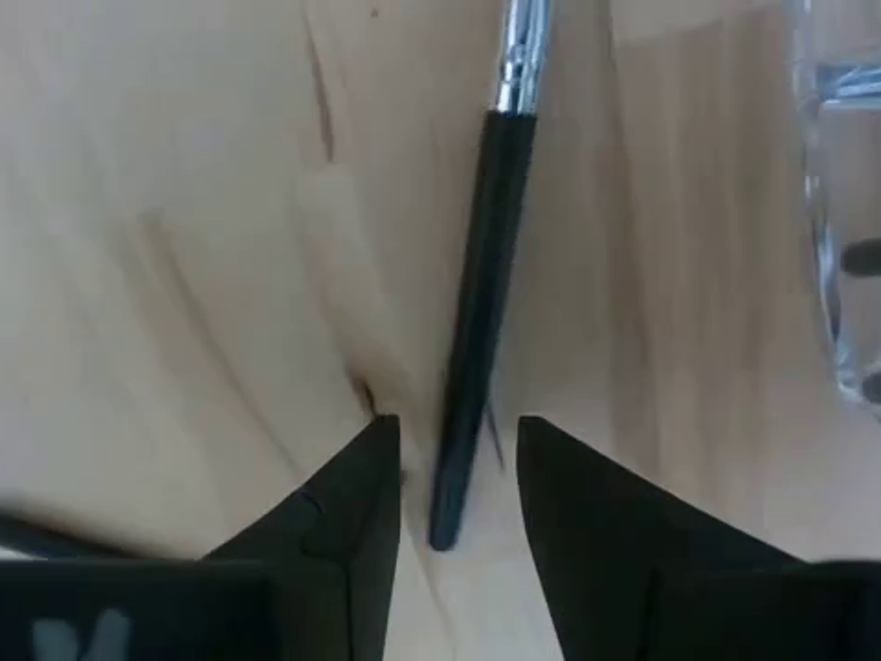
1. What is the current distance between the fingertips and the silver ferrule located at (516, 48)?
0.065 m
